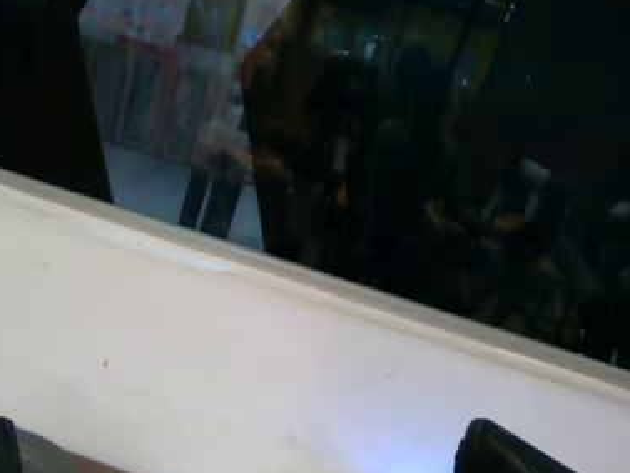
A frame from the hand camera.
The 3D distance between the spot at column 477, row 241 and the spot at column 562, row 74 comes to 20 centimeters.
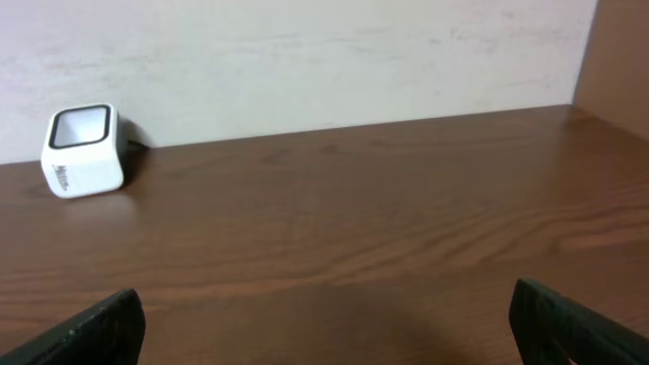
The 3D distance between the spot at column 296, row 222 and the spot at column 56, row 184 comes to 31 centimeters.
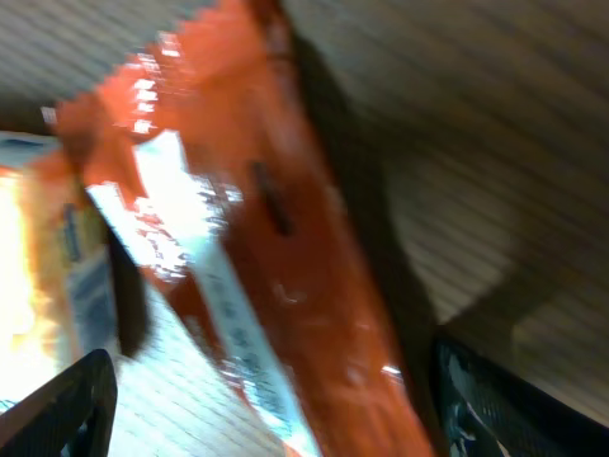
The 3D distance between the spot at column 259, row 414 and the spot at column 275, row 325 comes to 2 centimeters.
